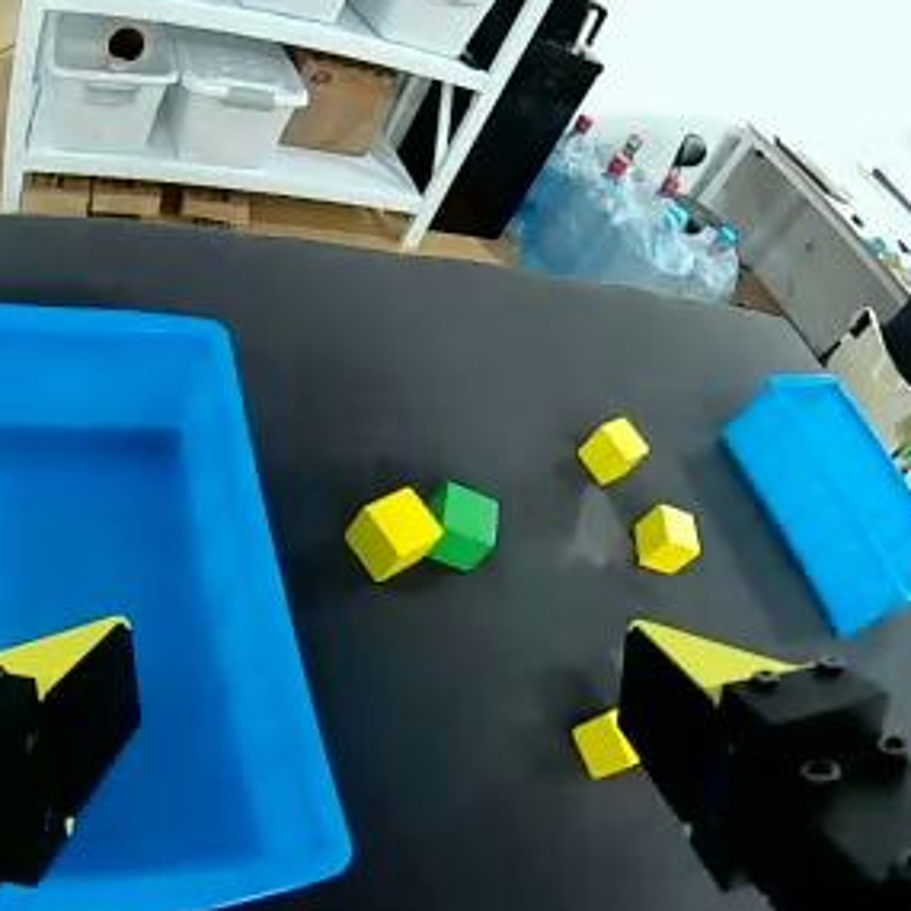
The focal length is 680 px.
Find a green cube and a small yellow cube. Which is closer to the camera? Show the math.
Green cube: pixel (468, 516), depth: about 33.4 cm
Small yellow cube: pixel (669, 538), depth: about 38.2 cm
Comparison: 33.4 < 38.2
Answer: green cube
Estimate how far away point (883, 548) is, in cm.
51.1
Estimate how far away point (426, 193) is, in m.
1.800
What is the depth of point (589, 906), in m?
0.235
